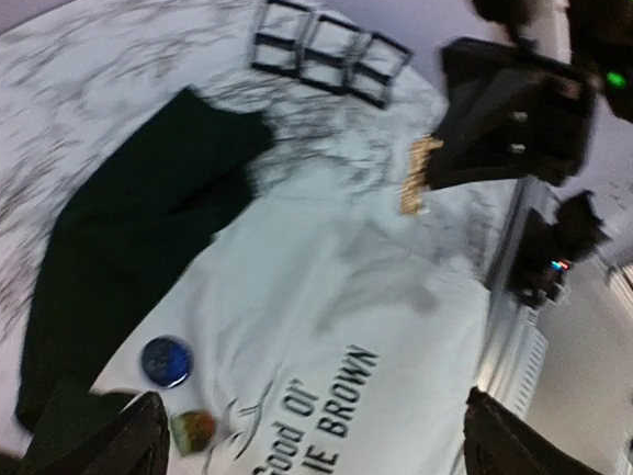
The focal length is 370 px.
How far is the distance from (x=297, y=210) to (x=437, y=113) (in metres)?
0.34

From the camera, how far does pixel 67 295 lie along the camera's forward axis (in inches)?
10.41

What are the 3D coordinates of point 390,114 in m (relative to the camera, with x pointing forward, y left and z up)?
(0.528, -0.109, 0.182)

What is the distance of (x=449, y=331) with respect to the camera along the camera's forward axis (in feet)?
1.31

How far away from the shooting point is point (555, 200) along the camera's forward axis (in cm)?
65.6

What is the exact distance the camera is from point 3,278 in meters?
0.25

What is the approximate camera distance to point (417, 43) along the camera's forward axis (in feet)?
2.08

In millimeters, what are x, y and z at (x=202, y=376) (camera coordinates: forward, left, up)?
(267, 88, -108)

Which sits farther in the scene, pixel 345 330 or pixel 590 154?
pixel 590 154

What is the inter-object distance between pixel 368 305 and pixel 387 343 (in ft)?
0.14

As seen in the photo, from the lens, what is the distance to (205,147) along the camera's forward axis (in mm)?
367

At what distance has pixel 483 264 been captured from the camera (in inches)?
18.74

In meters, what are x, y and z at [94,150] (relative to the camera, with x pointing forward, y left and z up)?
(0.329, 0.226, 0.087)

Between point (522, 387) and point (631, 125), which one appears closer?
point (522, 387)

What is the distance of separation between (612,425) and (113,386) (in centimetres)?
78.1

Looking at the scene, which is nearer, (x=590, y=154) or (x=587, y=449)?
(x=587, y=449)

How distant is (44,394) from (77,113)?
28.6cm

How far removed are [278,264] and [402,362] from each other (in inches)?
6.30

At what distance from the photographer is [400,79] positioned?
586 mm

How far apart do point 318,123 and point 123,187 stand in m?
0.25

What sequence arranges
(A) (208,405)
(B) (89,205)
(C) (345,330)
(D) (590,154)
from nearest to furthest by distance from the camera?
1. (A) (208,405)
2. (B) (89,205)
3. (C) (345,330)
4. (D) (590,154)

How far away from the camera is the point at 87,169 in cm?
31.8

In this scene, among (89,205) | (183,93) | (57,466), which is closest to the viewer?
(57,466)
